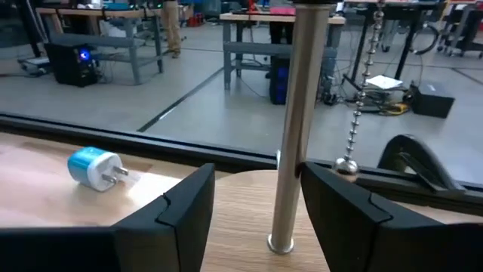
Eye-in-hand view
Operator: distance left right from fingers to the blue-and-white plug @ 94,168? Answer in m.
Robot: left by 0.134 metres
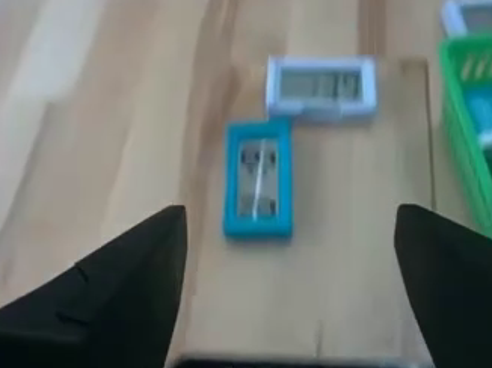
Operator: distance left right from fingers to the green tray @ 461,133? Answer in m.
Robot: right by 0.085 metres
